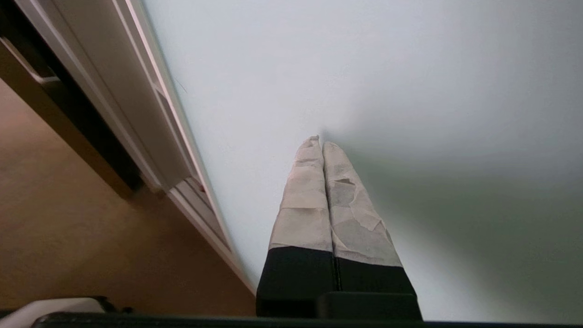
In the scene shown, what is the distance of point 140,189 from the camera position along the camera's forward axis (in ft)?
3.619

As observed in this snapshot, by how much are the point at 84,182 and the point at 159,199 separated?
1.001 ft

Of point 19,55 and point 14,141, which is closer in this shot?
point 19,55

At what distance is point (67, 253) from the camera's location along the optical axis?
96.6 centimetres

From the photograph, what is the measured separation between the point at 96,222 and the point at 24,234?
220 mm

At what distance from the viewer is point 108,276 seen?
0.941 meters

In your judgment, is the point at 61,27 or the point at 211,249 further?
the point at 211,249

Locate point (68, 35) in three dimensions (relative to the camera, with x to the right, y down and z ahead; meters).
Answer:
(-0.395, -0.228, 0.525)

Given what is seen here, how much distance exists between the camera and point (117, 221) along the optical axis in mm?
1035

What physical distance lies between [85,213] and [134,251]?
0.236 metres

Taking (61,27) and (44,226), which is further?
(44,226)

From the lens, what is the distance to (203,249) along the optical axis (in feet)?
3.317

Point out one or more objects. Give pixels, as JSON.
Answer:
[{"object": "door", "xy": [365, 67]}]

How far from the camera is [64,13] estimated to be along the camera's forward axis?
19.76 inches

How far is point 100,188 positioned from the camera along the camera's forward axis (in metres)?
1.091

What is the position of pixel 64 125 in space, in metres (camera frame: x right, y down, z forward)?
(-0.567, -0.097, 0.742)

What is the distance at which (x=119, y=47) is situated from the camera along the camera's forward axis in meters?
0.600

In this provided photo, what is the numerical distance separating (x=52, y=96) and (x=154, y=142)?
0.247m
